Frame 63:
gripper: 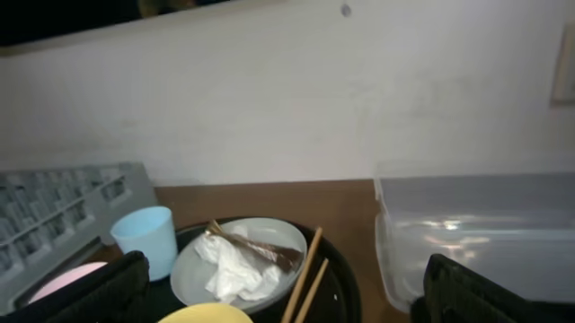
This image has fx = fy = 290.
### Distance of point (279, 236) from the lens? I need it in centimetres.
45.1 cm

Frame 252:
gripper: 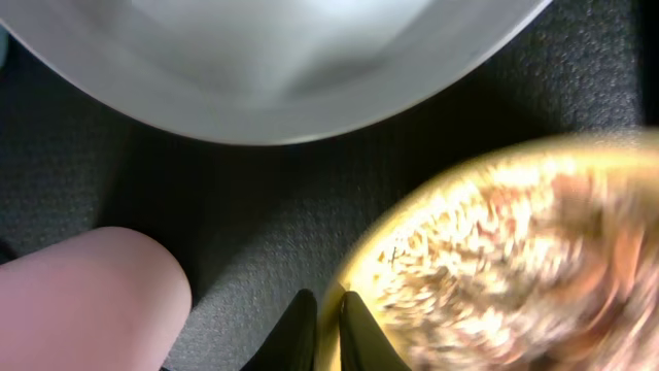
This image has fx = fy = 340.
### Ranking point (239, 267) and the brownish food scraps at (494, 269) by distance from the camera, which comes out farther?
point (239, 267)

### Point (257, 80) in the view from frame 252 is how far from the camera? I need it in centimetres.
11.0 cm

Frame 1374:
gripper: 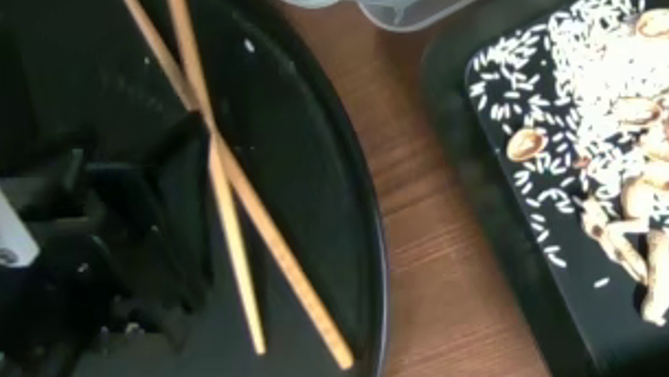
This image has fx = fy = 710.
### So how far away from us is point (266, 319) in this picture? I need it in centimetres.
37.2 cm

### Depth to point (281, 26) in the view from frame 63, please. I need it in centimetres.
55.5 cm

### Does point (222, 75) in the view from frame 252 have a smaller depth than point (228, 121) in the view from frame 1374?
yep

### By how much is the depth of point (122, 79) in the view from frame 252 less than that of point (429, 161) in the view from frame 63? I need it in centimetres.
48.0 cm

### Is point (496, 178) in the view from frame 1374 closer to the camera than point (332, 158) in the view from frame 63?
yep

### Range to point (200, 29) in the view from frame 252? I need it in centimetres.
10.8 cm

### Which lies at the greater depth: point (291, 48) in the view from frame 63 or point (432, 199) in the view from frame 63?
point (291, 48) in the view from frame 63

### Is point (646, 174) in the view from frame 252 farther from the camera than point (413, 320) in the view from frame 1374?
nope

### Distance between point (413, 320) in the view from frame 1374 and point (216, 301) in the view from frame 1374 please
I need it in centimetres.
10.6 cm

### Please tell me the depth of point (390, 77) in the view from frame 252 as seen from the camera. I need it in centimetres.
9.5 cm

